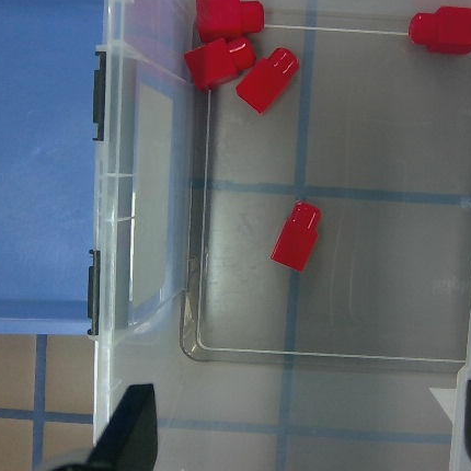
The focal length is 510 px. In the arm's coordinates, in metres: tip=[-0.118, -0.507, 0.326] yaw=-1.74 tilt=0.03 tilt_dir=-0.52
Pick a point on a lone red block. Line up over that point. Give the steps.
Lone red block: at (298, 237)
Going straight down, the gripper lands at: (279, 250)
Gap right in the picture ≈ 0.016 m
Gap up in the picture ≈ 0.011 m
Picture right, in the arm's axes = (cos(yaw), sin(yaw)) = (cos(-1.74), sin(-1.74)) = (-0.168, -0.986)
Picture up, in the arm's axes = (-sin(yaw), cos(yaw)) = (0.986, -0.168)
Move = gap right × picture right + gap up × picture up = 0.016 × (-0.168, -0.986) + 0.011 × (0.986, -0.168) = (0.008, -0.018) m
Goal = tip + move = (-0.118, -0.507) + (0.008, -0.018) = (-0.110, -0.525) m
Length of the move = √(0.008² + (-0.018)²) = 0.01970 m
Lined up before moving (within 0.02 m)? 0.01970 < 0.02, so yes
